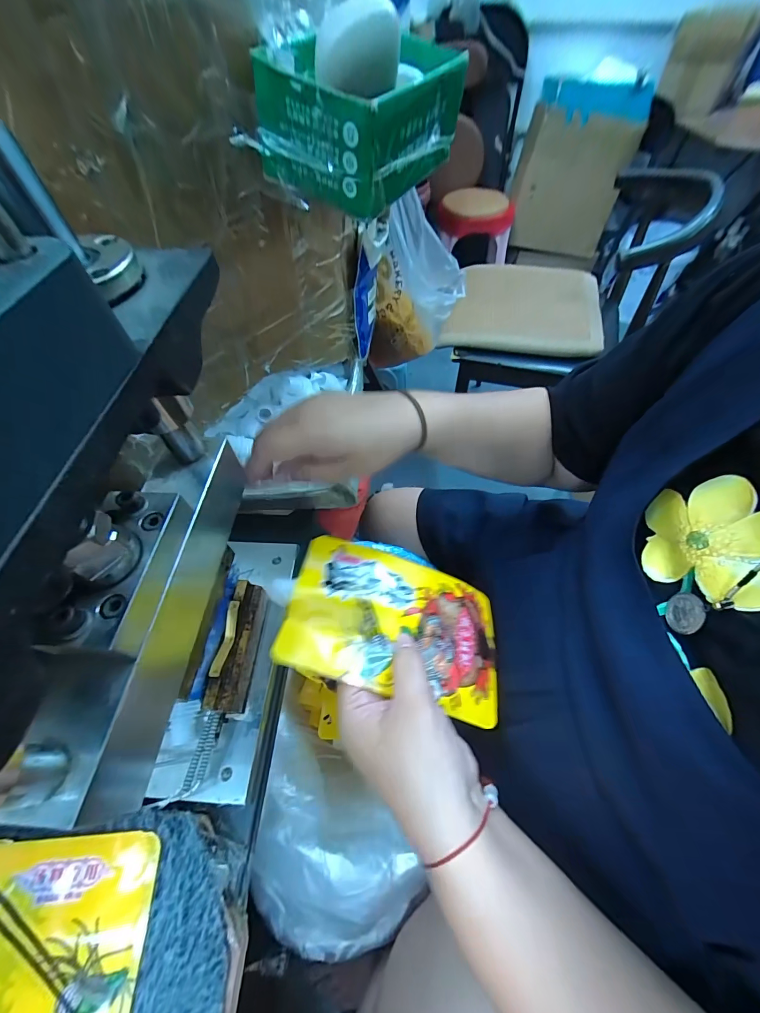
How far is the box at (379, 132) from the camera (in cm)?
26.5
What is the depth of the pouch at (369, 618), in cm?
30.7
